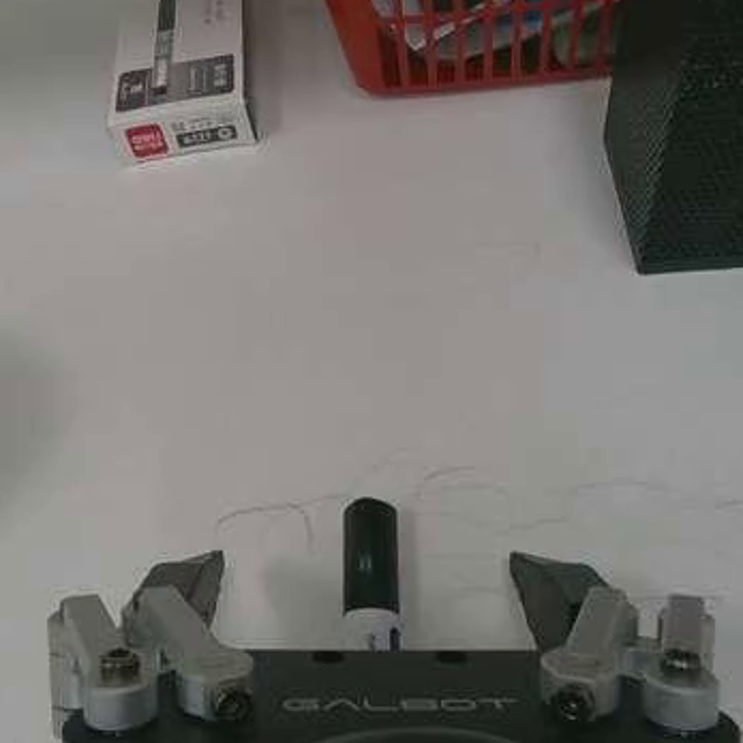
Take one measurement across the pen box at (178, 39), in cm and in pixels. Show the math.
True size ≈ 5.6 cm
Edge pixels: (119, 45), (242, 34)
Size in pixels = √((242 - 119)² + (45 - 34)²) = 123 px
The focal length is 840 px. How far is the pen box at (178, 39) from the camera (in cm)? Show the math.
Distance = focal length × true size / size in pixels = 840 × 5.6 / 123 = 38.2 cm
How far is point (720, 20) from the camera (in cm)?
20.5
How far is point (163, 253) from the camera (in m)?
0.32
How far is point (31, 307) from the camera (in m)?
0.32
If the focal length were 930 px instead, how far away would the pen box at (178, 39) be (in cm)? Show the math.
Distance = focal length × true size / size in pixels = 930 × 5.6 / 123 = 42.3 cm
